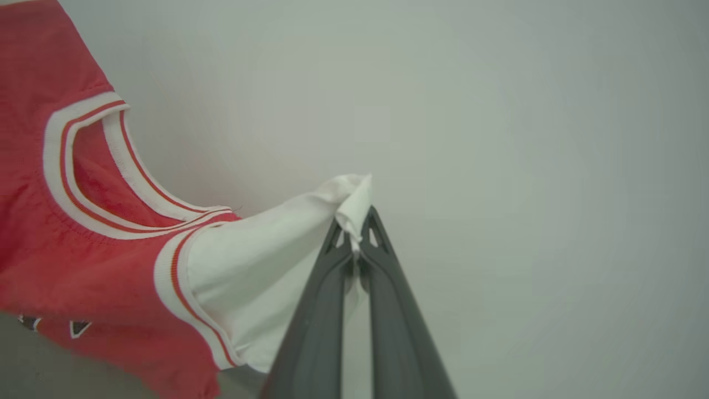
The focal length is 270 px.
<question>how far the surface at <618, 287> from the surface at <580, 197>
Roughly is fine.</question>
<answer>About 14 cm, straight-line.</answer>
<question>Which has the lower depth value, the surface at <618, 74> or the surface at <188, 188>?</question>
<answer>The surface at <618, 74>, it seems.</answer>
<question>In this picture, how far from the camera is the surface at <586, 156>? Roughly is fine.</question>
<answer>Approximately 28 cm.</answer>
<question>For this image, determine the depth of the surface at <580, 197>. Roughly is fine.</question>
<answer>Close to 29 cm.</answer>
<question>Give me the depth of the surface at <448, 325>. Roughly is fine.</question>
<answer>It's roughly 38 cm from the lens.</answer>
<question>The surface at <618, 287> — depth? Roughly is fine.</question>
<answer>The depth is 32 cm.</answer>
